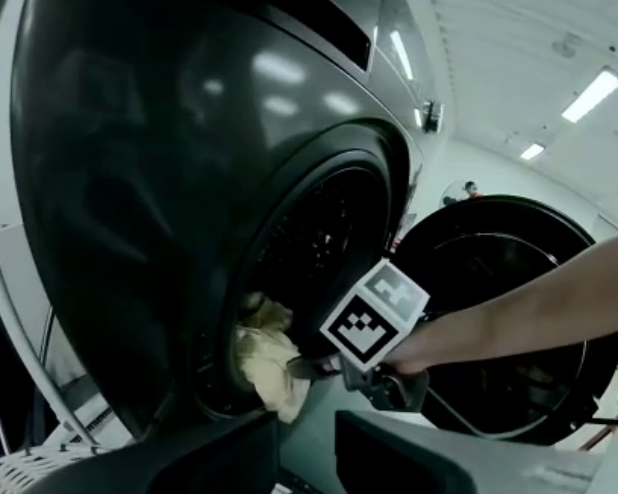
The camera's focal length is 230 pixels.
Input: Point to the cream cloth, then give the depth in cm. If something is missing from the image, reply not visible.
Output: (265, 361), 29.6 centimeters
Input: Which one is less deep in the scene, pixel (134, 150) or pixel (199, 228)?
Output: pixel (134, 150)
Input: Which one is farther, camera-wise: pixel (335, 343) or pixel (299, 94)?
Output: pixel (335, 343)
